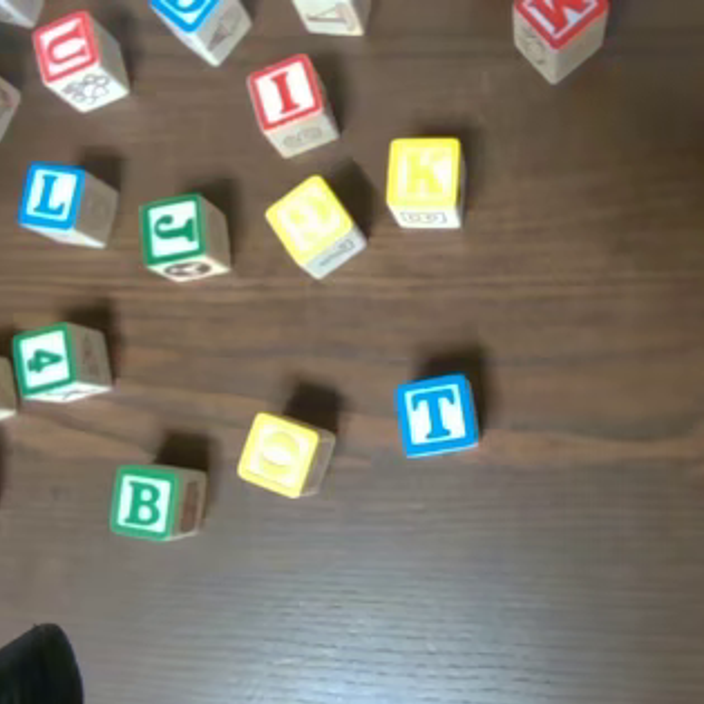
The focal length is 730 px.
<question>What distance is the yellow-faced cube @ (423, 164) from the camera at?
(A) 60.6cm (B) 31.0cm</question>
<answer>B</answer>
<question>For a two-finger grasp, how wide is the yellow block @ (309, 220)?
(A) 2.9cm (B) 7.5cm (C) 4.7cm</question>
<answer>A</answer>
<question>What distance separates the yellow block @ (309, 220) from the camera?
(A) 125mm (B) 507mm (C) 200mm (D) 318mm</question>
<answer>D</answer>
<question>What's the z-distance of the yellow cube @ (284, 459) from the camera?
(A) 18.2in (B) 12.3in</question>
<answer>B</answer>
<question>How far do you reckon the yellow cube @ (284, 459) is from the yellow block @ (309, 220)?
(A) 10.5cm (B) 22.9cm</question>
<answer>A</answer>
